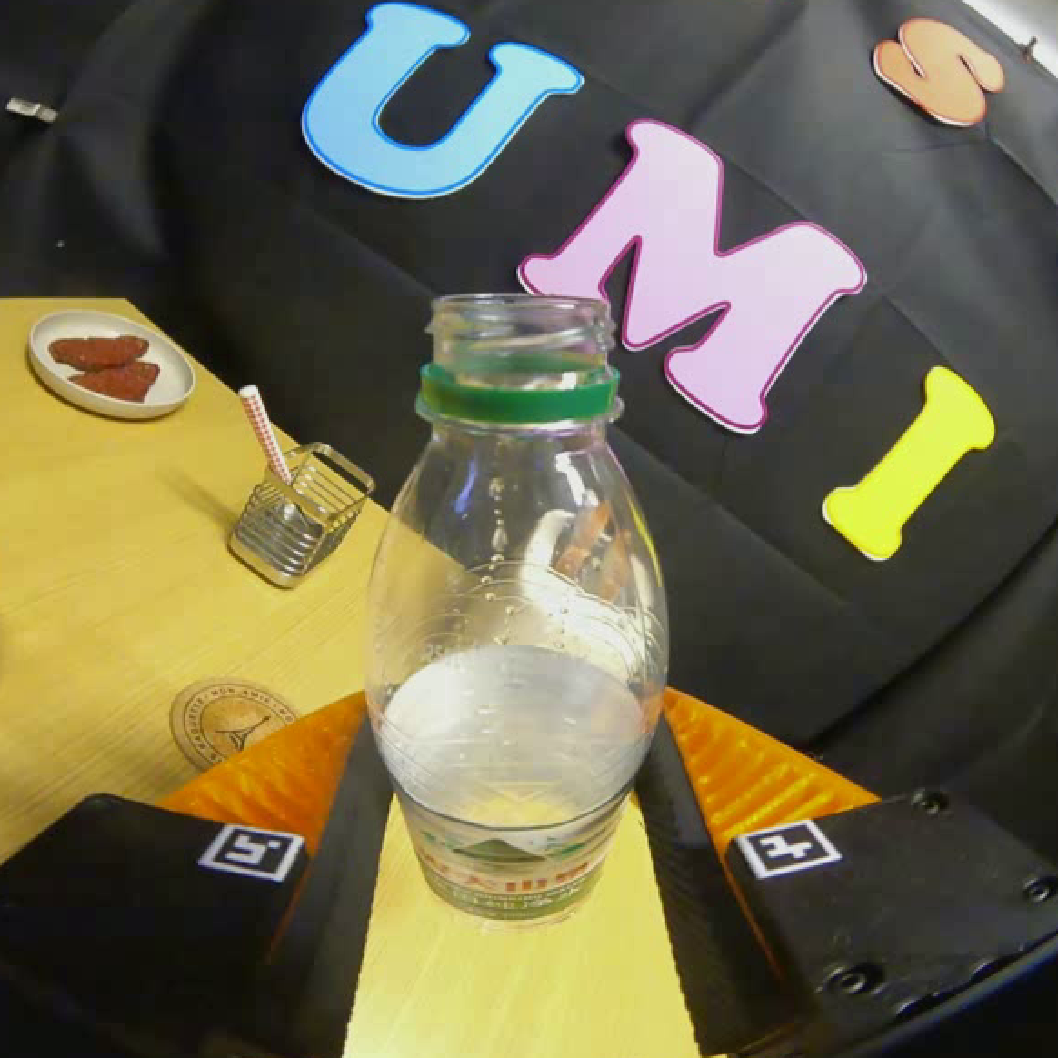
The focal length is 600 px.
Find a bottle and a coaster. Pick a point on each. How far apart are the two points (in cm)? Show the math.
Bottle: at (517, 618), depth ≈ 9.1 cm
Coaster: at (231, 720), depth ≈ 32.1 cm
Difference in the image plane ≈ 25.6 cm
Depth difference = 32.1 - 9.1 = 23.0 cm
Total distance = √(difference in the image plane² + depth difference²) = √(25.6² + 23.0²) = 34.4 cm
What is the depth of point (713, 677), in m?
0.765
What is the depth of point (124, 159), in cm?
70.0
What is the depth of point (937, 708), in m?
0.697
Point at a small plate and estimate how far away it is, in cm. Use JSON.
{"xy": [111, 364], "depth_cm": 56.7}
